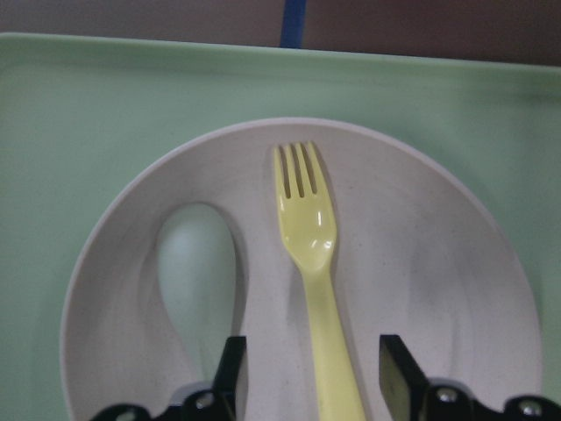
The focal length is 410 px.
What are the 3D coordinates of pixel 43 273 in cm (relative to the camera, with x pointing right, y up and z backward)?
(-11.8, -3.0, -20.1)

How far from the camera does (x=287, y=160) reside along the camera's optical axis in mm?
182

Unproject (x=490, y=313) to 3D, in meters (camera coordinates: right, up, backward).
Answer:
(0.093, -0.045, -0.181)

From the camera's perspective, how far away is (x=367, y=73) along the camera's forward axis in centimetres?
18.9

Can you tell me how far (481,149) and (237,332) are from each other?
0.14 meters

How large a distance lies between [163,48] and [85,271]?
110mm

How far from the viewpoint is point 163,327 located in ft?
0.65

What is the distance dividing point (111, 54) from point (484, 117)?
0.18m

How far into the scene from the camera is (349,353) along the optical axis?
0.19 m

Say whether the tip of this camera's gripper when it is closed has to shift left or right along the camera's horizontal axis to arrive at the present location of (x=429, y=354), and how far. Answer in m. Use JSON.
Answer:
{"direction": "right", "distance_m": 0.037}

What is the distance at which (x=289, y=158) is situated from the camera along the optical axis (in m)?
0.18

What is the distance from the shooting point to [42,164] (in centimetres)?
20.1

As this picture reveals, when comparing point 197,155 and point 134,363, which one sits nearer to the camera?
point 197,155

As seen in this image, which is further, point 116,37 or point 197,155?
point 116,37

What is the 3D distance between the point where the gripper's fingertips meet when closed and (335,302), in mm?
33

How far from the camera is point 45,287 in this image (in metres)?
0.20

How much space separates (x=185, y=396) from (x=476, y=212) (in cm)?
12.7

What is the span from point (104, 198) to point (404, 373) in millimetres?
155

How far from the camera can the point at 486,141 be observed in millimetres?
187

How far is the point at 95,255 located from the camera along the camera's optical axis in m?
0.18

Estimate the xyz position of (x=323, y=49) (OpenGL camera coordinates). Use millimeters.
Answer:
(20, 77, -193)

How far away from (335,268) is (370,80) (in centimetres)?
9.0

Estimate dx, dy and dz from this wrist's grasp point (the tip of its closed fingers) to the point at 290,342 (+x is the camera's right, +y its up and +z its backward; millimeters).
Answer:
(-8, -4, -32)

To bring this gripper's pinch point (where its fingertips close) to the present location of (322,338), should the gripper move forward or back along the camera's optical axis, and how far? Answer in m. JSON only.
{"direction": "forward", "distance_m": 0.022}
